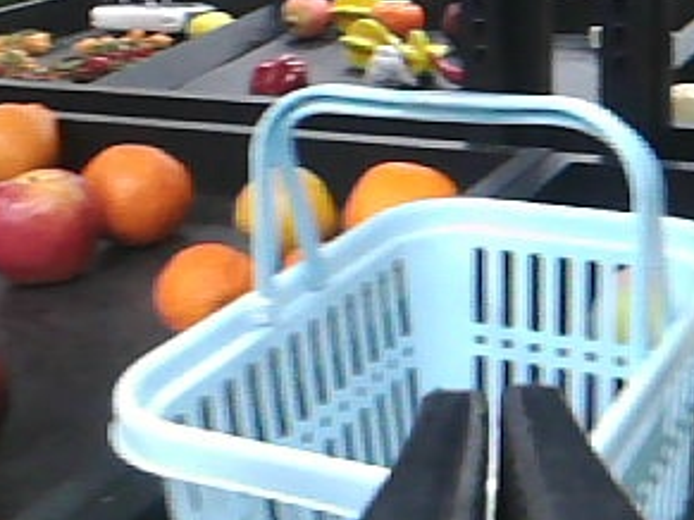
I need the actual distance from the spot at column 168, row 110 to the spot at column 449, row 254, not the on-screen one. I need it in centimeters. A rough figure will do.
75
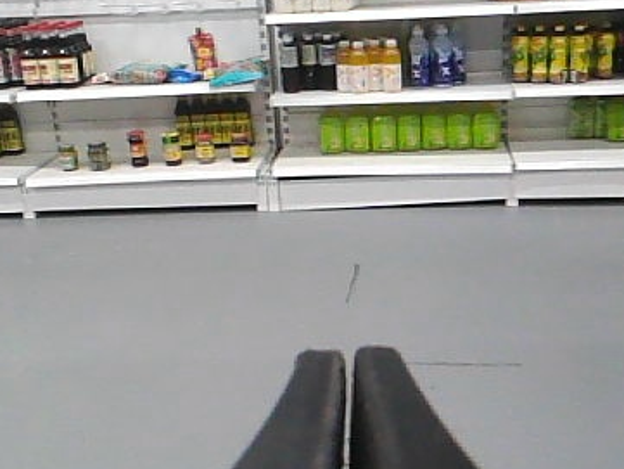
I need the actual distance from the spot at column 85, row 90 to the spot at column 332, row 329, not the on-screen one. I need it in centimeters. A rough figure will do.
149
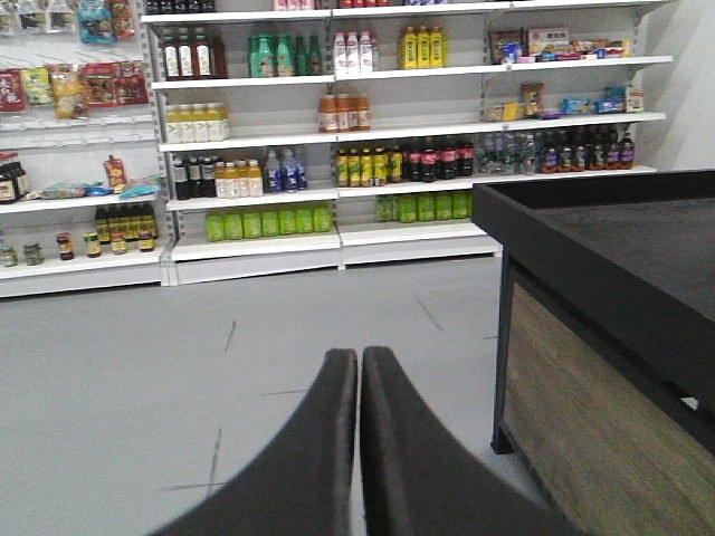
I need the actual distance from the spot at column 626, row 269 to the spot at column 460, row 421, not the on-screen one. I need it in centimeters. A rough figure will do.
100
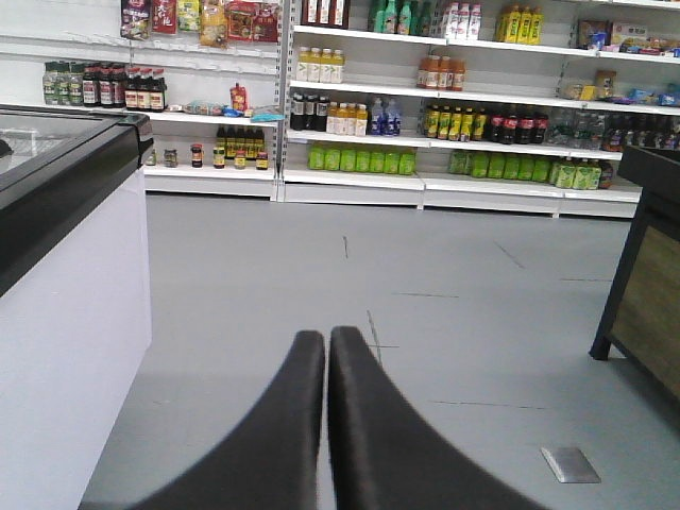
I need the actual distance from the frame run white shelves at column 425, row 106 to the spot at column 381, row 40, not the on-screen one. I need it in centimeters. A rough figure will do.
49
